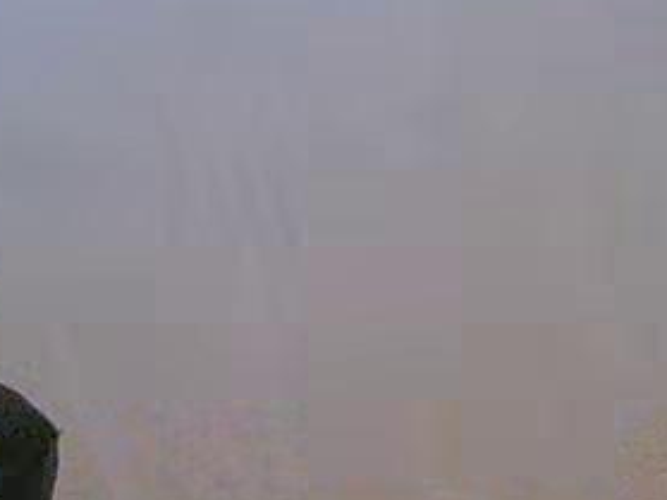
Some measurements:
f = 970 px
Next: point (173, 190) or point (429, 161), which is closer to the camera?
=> point (429, 161)
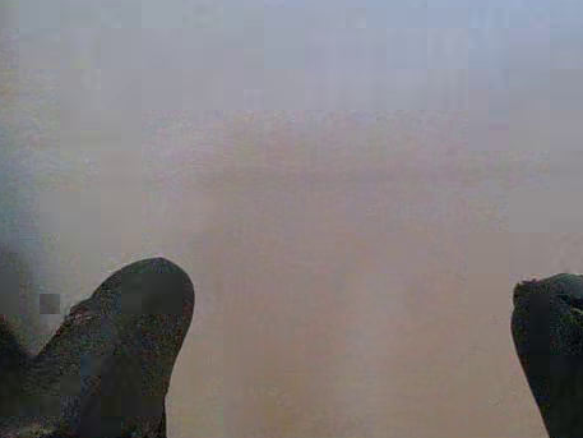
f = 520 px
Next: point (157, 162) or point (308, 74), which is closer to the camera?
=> point (308, 74)
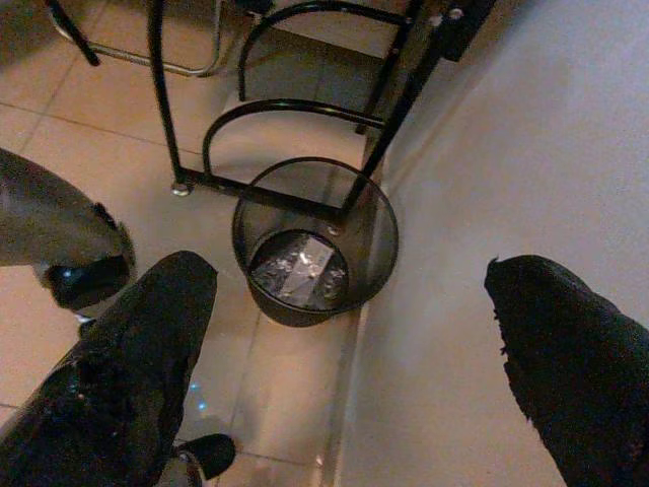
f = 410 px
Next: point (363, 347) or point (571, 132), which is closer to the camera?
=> point (571, 132)
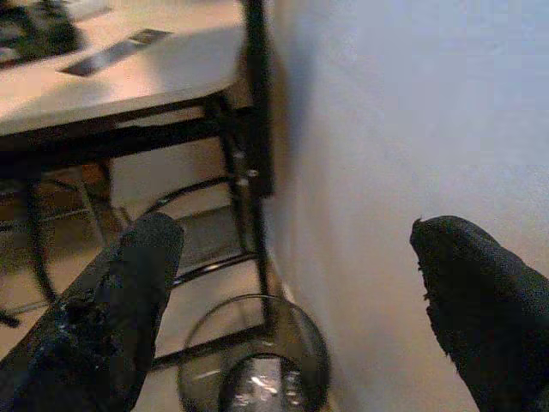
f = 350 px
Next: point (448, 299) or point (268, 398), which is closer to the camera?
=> point (448, 299)
